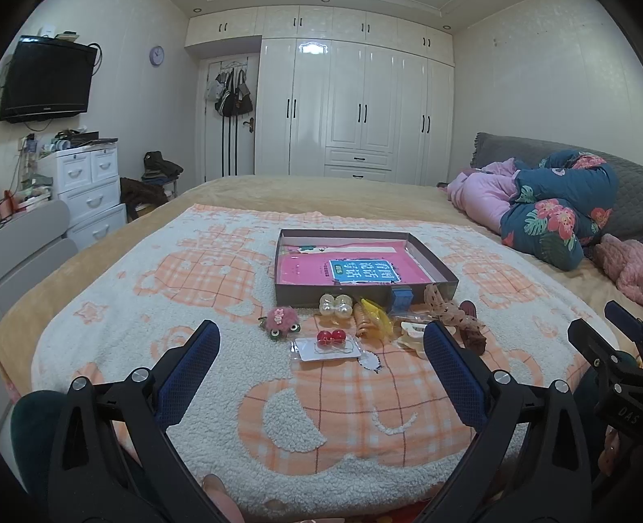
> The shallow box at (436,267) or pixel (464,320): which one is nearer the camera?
pixel (464,320)
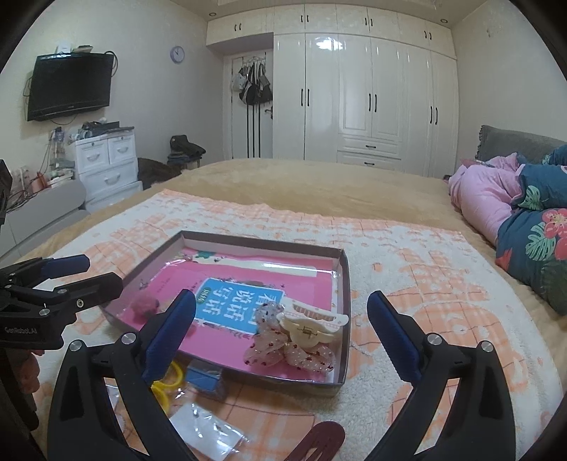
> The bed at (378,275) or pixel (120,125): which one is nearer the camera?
bed at (378,275)
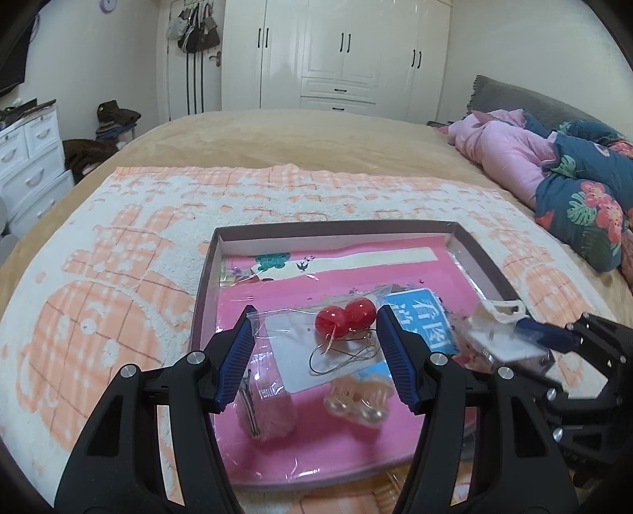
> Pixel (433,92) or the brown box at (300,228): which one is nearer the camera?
brown box at (300,228)
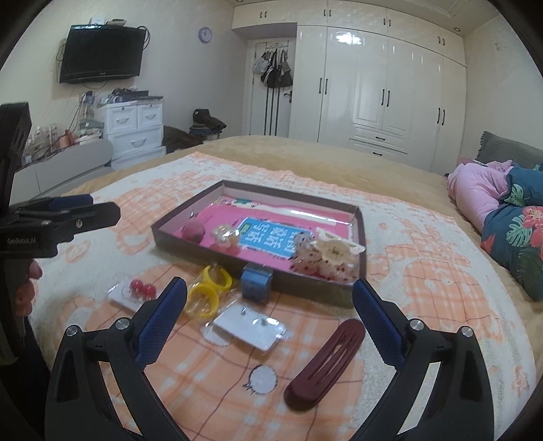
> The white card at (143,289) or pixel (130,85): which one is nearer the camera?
white card at (143,289)
